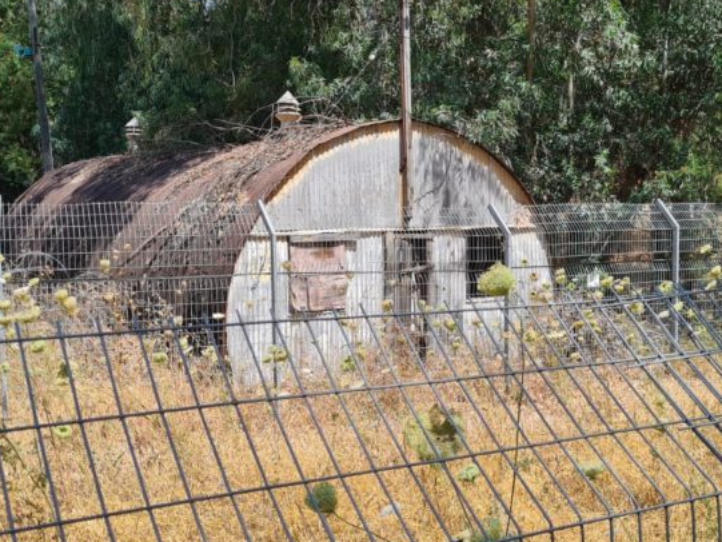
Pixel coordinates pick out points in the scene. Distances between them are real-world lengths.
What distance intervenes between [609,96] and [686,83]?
150 cm

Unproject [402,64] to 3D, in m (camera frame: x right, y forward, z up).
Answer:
(0.43, 9.43, 2.10)

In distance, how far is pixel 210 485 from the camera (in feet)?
16.7

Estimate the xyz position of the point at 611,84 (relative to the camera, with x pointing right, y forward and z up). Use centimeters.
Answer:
(398, 1455, 295)

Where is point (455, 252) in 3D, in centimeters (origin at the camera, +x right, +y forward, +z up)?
(109, 1061, 21)

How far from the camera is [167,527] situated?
15.4ft

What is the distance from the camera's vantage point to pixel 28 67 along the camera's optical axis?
2837 cm

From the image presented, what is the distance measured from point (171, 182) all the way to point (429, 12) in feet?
17.7

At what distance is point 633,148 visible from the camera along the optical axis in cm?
1495

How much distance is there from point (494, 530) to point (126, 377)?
5.02 m

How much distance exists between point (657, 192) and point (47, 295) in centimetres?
947

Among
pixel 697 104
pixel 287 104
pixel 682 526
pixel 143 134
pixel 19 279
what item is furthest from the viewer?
pixel 143 134

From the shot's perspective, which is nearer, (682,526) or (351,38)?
(682,526)

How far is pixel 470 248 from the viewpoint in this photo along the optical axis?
10.9 meters

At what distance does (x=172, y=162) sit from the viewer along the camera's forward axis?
13776 mm

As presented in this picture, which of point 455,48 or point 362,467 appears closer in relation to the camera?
point 362,467

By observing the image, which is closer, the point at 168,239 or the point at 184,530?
the point at 184,530

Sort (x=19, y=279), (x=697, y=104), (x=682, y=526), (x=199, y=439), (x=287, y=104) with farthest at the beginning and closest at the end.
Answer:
1. (x=697, y=104)
2. (x=287, y=104)
3. (x=19, y=279)
4. (x=199, y=439)
5. (x=682, y=526)

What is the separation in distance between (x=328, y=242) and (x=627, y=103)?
7062mm

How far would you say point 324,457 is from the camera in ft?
18.2

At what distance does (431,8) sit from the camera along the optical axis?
14830 mm

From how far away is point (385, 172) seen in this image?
1039cm

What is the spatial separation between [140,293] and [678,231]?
5.40 meters
